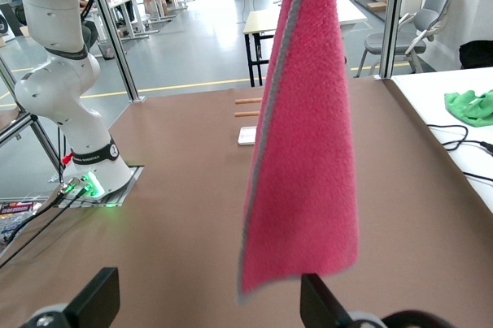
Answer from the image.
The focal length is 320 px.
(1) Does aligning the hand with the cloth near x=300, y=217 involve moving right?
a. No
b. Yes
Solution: b
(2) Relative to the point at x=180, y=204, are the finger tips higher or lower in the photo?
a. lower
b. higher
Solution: a
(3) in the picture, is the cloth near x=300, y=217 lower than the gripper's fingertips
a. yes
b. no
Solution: b
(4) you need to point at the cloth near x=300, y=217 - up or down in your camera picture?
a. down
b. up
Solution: b
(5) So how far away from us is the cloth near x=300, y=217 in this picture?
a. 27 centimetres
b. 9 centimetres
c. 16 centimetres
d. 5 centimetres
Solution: c
